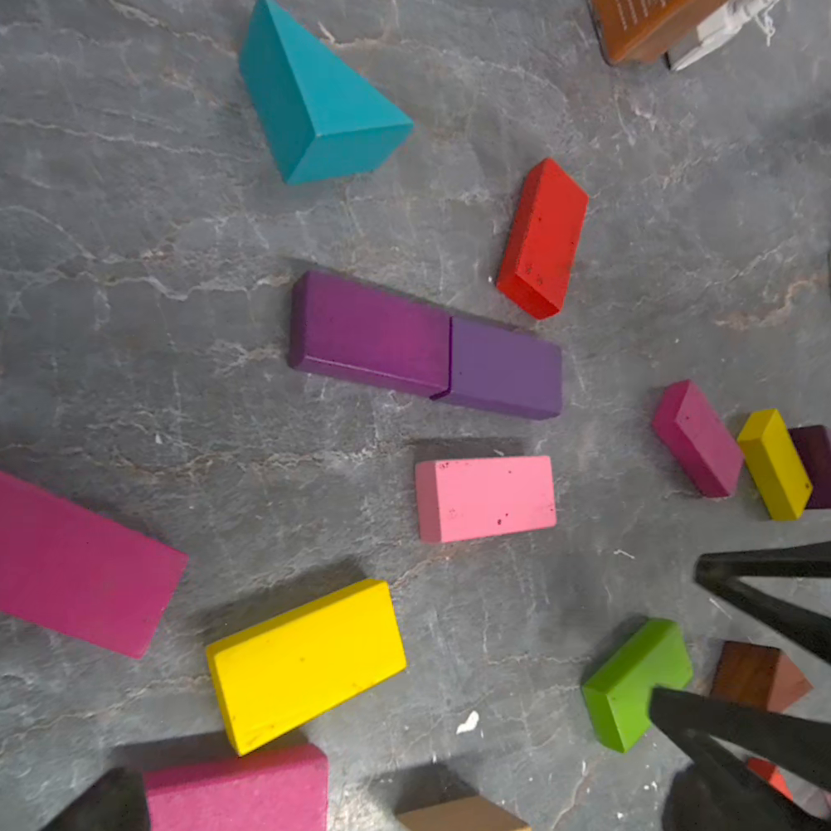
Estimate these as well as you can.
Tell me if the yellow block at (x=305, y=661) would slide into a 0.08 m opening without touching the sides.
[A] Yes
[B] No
A
